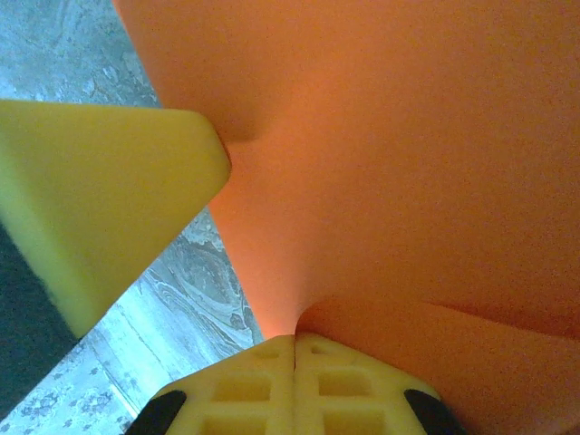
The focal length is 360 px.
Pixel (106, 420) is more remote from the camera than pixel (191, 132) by 559 mm.
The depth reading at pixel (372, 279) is 68 mm.
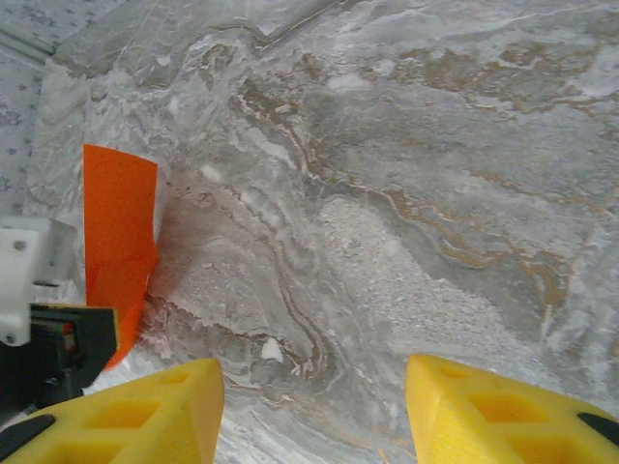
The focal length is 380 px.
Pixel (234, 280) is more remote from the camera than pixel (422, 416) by 251 mm.
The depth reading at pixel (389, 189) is 265 mm.
